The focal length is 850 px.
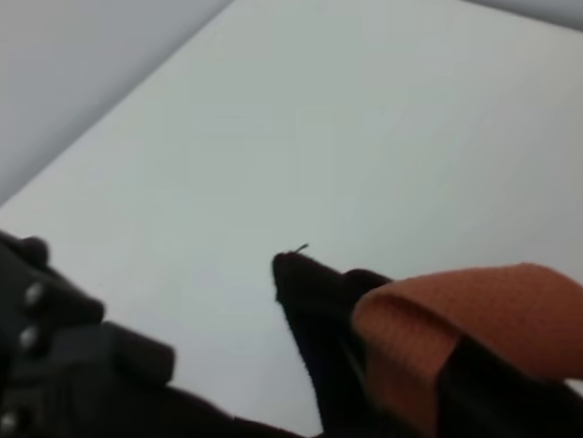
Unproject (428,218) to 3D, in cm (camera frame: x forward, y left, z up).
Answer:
(48.0, -7.7, 0.0)

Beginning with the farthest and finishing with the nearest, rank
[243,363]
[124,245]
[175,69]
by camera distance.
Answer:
[175,69], [124,245], [243,363]

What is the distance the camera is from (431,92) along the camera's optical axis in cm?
54.5

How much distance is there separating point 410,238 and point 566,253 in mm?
86

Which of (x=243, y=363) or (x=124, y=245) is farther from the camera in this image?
(x=124, y=245)

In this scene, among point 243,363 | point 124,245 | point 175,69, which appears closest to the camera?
point 243,363

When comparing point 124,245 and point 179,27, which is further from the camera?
point 179,27

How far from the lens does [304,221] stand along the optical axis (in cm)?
52.2

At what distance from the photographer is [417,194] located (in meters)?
0.495

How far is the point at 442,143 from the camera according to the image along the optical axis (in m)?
0.513

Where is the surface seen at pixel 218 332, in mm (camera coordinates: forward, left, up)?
(494, 42, -65)

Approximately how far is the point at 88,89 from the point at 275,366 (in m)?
0.359

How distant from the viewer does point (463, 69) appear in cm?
54.6

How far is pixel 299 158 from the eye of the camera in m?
0.559

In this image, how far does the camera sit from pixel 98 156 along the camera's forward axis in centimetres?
66.0

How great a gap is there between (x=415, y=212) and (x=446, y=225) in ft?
0.074

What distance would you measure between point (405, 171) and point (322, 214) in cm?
5.6

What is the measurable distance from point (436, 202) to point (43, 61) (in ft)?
1.201

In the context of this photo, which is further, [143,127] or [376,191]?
[143,127]

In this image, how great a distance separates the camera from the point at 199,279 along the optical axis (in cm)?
52.8

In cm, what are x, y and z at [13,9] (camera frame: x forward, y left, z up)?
(65.4, 21.4, 16.2)

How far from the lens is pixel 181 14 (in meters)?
0.746

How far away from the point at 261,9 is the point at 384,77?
0.169 m
